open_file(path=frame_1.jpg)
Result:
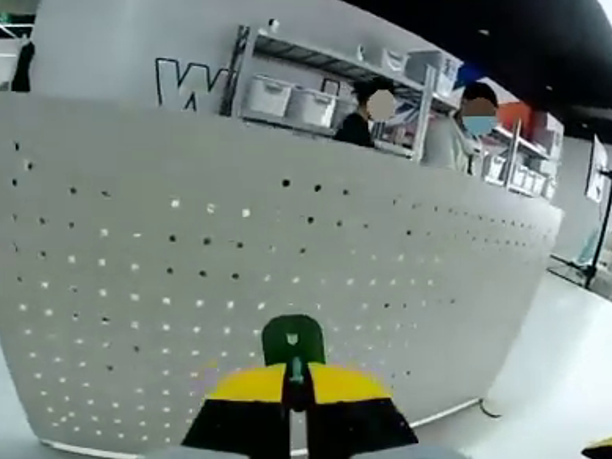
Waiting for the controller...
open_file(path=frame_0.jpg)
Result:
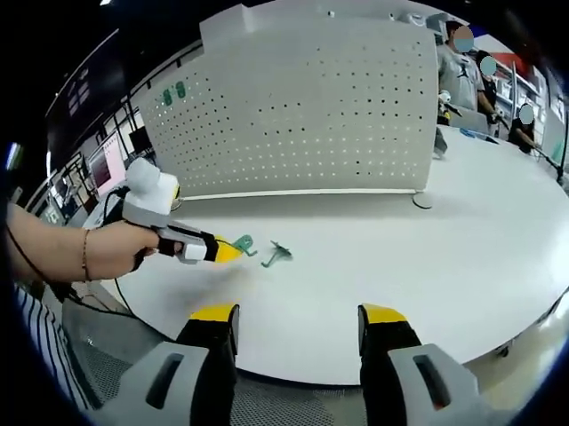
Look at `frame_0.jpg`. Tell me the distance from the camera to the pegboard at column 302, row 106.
about 30.4 centimetres
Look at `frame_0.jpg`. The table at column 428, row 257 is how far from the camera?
about 24.7 centimetres
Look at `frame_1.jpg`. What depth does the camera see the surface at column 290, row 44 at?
about 208.9 centimetres
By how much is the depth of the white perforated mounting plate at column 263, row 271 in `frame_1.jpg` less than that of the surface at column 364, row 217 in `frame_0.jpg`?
8.2 centimetres
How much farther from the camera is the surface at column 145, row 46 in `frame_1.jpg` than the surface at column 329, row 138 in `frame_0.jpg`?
178.1 centimetres
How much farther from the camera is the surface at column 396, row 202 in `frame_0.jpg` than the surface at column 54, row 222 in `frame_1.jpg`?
17.0 centimetres
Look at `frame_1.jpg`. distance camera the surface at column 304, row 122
about 228.2 centimetres
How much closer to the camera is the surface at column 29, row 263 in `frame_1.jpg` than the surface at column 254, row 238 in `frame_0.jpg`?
16.3 centimetres
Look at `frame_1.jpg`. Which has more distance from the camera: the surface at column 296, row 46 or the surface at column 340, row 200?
the surface at column 296, row 46
